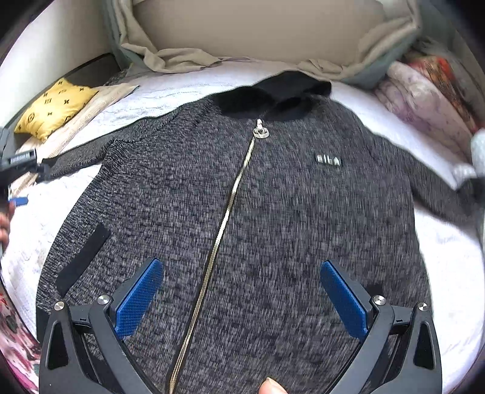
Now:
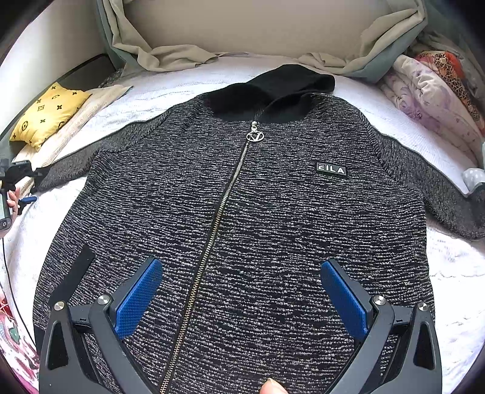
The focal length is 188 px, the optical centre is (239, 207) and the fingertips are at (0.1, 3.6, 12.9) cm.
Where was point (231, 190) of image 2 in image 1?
[242, 175]
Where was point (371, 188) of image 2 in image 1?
[363, 177]
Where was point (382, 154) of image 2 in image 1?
[373, 149]
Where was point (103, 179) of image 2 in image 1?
[118, 165]
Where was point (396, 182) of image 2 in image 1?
[386, 172]
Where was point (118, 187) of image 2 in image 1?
[135, 172]
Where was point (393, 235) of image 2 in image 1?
[385, 222]
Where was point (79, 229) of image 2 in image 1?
[94, 210]
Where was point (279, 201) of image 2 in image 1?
[284, 185]
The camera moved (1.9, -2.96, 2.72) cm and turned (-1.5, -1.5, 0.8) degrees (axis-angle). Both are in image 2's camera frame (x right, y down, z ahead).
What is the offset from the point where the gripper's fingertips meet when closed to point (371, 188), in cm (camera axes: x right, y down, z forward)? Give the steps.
Same point in image 1: (363, 177)
Lens distortion: too large to triangulate
Depth ≈ 18.9 cm
Right of the camera ≈ 16.3 cm
Down from the camera ≈ -2.3 cm
From the fingertips = (right, down, depth) − fingertips = (16.3, -2.3, 18.9) − (0.1, 3.6, 12.9) = (16.2, -5.9, 6.0) cm
Is that point where the fingertips would close? no
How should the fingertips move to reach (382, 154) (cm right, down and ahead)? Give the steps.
Same point in image 1: (373, 149)
Lens distortion: too large to triangulate
Depth ≈ 21.0 cm
Right of the camera ≈ 21.1 cm
Down from the camera ≈ -7.8 cm
From the fingertips = (right, down, depth) − fingertips = (21.1, -7.8, 21.0) − (0.1, 3.6, 12.9) = (21.0, -11.4, 8.1) cm
Is that point where the fingertips would close? no
